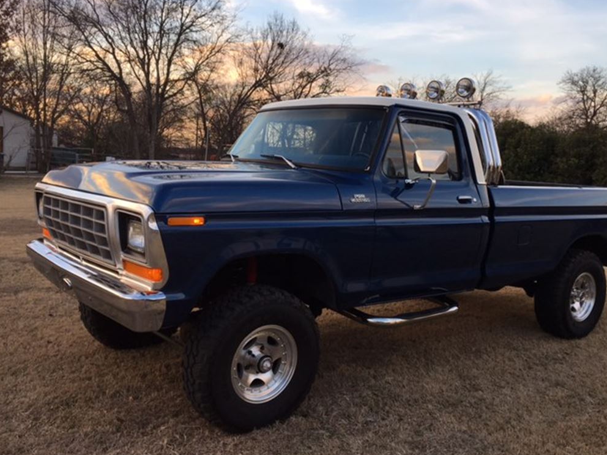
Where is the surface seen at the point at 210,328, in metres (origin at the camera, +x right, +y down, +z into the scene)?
(-0.51, 0.56, 3.10)

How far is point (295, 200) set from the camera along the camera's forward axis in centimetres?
330

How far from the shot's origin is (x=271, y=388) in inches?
135

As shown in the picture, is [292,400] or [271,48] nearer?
[292,400]

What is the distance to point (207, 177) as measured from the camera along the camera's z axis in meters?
3.25

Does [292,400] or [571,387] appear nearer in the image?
[292,400]

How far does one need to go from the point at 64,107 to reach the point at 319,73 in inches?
560

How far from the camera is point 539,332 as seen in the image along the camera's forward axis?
538cm

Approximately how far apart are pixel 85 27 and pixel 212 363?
2633cm

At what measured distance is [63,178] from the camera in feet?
12.5

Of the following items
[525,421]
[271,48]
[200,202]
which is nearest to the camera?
[200,202]

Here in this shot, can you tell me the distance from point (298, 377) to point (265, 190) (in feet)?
3.81

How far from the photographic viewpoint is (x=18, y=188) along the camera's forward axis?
66.7 ft

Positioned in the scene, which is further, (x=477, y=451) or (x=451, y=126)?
(x=451, y=126)

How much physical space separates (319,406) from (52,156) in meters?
31.6

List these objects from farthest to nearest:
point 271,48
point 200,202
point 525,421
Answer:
point 271,48, point 525,421, point 200,202

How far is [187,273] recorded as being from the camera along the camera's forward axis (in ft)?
9.69

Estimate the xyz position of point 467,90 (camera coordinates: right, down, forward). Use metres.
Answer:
(1.48, -1.24, 5.03)

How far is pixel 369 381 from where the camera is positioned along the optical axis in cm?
405

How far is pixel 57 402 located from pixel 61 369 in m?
0.53

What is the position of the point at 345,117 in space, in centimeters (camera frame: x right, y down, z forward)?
(30, -79, 401)

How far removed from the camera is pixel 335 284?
3.54 m

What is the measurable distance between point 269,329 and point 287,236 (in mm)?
560
